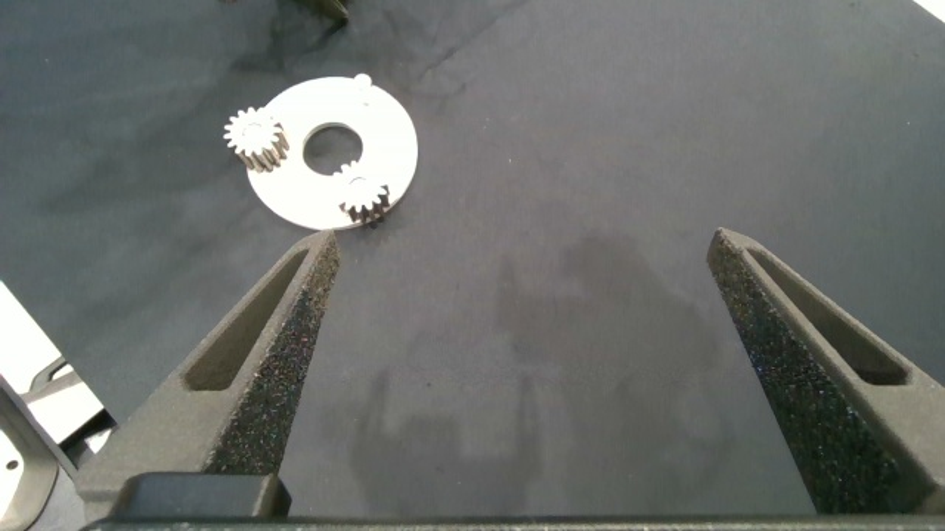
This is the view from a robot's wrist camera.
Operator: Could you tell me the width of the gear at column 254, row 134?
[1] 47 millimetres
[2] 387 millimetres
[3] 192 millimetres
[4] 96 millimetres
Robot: [1] 47 millimetres
